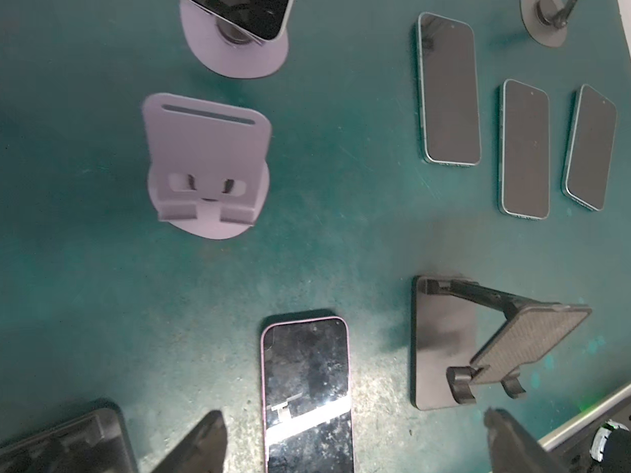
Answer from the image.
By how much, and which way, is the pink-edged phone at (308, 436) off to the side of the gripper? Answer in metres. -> 0.038 metres left, approximately.
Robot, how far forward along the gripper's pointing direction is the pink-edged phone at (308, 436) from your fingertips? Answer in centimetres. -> 11.5 centimetres.
